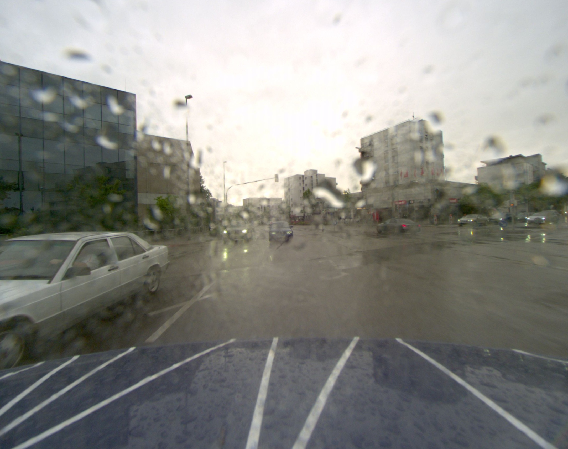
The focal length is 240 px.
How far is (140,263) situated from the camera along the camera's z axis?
4.55 metres

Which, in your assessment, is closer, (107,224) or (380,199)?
(107,224)

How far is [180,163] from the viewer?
126 ft

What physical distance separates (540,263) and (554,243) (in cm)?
942

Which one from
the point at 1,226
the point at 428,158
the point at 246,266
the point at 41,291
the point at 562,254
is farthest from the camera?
the point at 428,158

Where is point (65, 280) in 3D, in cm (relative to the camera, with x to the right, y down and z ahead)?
(-337, 86, 358)

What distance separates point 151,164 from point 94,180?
48.2 feet

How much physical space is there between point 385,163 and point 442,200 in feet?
64.5

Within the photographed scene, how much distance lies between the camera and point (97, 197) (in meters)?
18.1

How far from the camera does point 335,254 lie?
11.3 meters

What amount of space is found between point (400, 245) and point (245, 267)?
10344mm

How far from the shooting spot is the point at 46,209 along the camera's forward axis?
67.3ft

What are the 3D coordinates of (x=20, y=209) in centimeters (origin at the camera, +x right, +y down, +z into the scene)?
(-2238, -126, 1946)

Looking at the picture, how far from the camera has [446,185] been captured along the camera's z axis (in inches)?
1839

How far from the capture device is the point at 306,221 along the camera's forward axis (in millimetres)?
62275

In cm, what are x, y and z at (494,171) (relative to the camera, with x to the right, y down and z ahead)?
(6299, -1580, 7358)

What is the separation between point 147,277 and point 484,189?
56.2m

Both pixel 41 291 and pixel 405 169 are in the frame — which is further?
pixel 405 169

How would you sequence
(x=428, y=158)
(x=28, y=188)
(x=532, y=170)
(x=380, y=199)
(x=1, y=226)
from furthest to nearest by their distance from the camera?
(x=532, y=170), (x=428, y=158), (x=380, y=199), (x=28, y=188), (x=1, y=226)

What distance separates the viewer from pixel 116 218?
1986cm

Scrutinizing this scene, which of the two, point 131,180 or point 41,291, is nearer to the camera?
point 41,291

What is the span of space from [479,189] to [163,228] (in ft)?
174

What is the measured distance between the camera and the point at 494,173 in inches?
2894
